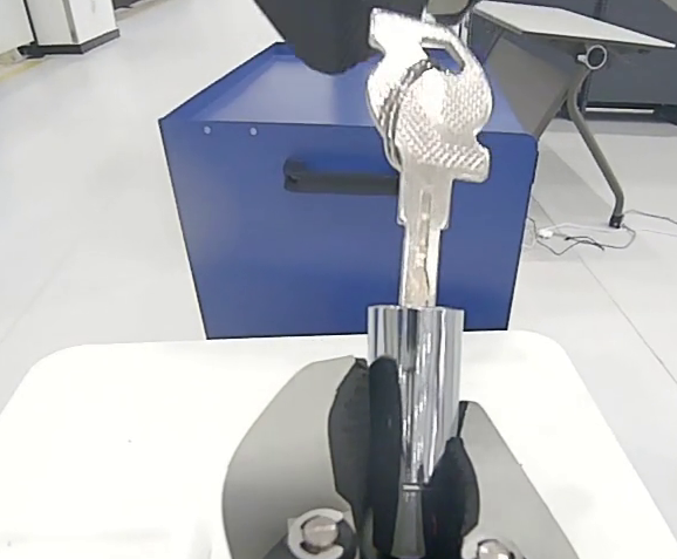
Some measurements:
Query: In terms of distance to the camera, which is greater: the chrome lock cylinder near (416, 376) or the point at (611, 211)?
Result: point at (611, 211)
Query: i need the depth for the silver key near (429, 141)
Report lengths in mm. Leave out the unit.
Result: 122
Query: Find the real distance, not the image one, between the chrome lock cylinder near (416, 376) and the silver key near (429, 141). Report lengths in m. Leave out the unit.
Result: 0.048
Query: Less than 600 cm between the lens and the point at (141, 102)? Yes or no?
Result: yes
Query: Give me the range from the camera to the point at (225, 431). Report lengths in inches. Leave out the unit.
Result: 21.2
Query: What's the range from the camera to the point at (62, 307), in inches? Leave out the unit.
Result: 78.4
